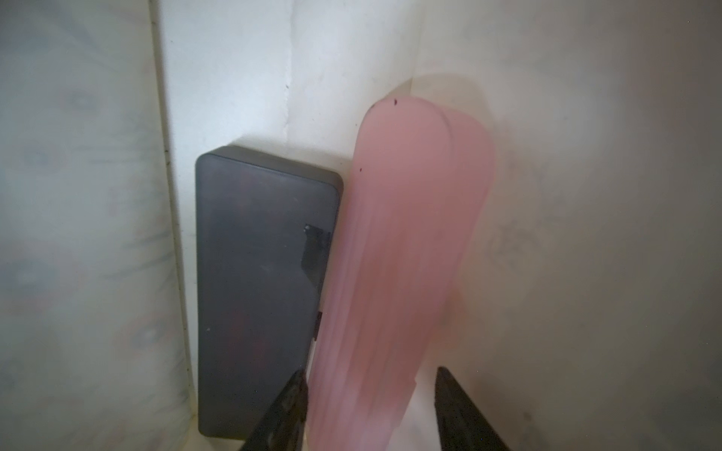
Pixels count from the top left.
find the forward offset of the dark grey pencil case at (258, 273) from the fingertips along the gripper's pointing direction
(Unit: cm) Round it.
4
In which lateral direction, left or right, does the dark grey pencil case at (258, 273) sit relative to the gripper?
left
